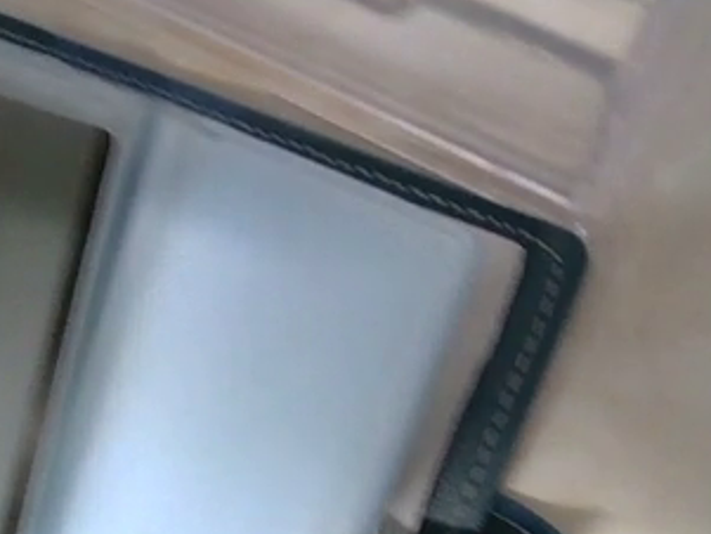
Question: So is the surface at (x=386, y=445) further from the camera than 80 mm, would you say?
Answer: Yes.

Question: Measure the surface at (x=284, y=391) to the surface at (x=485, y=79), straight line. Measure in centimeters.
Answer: approx 5.6 cm

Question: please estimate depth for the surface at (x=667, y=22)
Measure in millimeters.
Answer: Maybe 133 mm.

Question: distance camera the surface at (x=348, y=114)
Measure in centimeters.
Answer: Looks like 14.9 cm.

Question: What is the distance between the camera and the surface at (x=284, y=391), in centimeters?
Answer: I'd estimate 14.3 cm.

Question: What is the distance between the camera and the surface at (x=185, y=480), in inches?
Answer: The depth is 5.7 in.

